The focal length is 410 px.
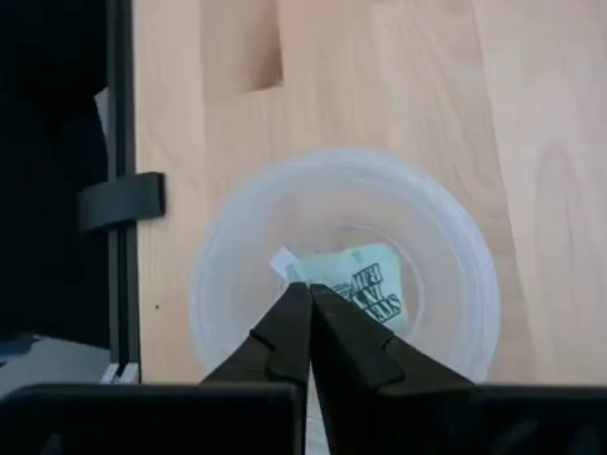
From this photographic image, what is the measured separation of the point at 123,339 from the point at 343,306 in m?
0.172

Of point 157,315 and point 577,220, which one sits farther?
point 157,315

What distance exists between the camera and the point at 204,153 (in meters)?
0.219

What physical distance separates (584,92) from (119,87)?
237 mm

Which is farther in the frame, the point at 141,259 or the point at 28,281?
the point at 28,281

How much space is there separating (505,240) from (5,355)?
781 millimetres

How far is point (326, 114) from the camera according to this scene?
0.677 ft

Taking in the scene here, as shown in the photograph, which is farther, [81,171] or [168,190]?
[81,171]

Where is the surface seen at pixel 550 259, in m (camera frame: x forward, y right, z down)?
(0.177, 0.101, 0.013)

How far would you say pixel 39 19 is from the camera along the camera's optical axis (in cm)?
51.6

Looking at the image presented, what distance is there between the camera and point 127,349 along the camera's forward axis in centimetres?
21.6

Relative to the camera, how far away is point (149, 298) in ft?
0.708

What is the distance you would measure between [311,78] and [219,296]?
12.1cm

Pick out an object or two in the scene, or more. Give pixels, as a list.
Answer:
- packet (285,267)

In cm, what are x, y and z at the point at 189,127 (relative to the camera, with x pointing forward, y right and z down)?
(22.3, -6.4, -5.6)

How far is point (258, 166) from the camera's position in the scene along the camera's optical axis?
211 millimetres

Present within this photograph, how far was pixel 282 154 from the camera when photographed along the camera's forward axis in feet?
0.686

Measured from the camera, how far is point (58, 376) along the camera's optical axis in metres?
0.895
